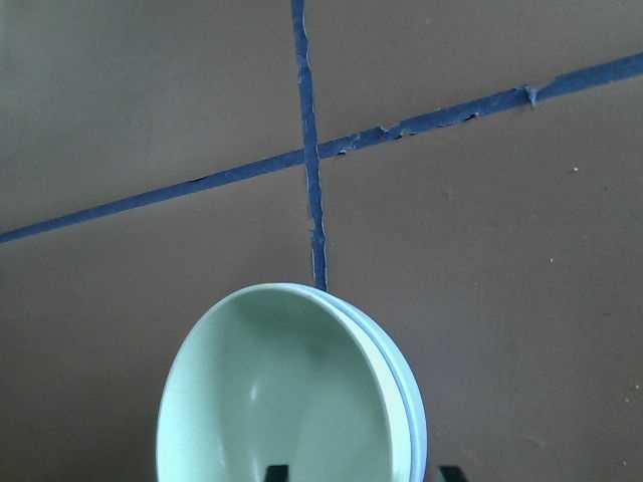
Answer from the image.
Depth to the spot at pixel <422, 332>, please. Measure in cm. Leave out the unit.
24.7
Give me the range from the camera to the spot at pixel <414, 231>. Measure in cm. Leave out the unit.
25.4
How far would I have to move to get from the spot at pixel <266, 135> to the spot at pixel <414, 231> in a straight line, in cm? Leave out the unit.
12.3
Is the spot at pixel <49, 238> more than 30 cm from where the picture was taken?
yes
Estimate the true distance between the spot at pixel <606, 230> and the spot at pixel <481, 395>. Measure in cm. Leave out the unit.
9.7
Please report the distance between the lens and the spot at pixel <361, 103>. Measure in cm. Leave out the unit.
27.8
I need the actual distance from the spot at pixel <422, 332> to the spot at pixel <361, 103>, not the on-screen one. Measure in cm. Leave out the unit.
13.8
distance camera the spot at pixel <606, 230>
Measure in cm. Leave out the unit.
21.1
